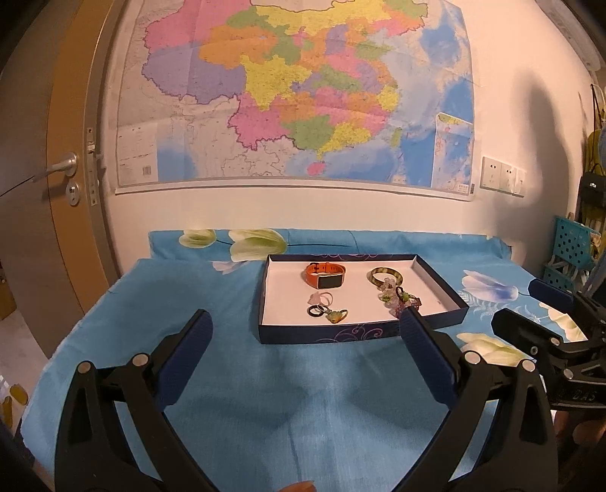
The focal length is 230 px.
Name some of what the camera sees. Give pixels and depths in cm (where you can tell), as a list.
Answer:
- green-brown bangle [386, 275]
- blue perforated crate [571, 250]
- large map [295, 90]: 39.3 cm
- purple bead bracelet [397, 307]
- table [265, 397]: 18.9 cm
- brown door [49, 170]

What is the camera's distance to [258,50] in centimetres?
35.2

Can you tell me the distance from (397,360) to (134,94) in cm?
72.1

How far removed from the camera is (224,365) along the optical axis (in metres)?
0.220

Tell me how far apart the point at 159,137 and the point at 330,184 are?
0.400 metres

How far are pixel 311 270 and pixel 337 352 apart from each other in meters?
0.180

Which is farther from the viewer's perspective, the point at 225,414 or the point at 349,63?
the point at 349,63

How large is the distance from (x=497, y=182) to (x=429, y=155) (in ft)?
0.872

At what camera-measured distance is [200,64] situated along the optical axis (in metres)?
0.352

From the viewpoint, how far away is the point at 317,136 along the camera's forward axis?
43.6 cm

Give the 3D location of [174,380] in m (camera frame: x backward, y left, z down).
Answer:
(-0.066, 0.049, 0.051)

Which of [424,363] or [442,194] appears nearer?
[424,363]

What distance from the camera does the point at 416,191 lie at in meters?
0.492

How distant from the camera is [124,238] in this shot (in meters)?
0.486

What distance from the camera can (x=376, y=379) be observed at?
21.3 cm

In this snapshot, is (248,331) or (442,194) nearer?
(248,331)

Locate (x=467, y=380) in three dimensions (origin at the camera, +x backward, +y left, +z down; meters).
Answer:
(-0.052, -0.052, 0.044)

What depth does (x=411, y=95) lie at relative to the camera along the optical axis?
40.3 cm
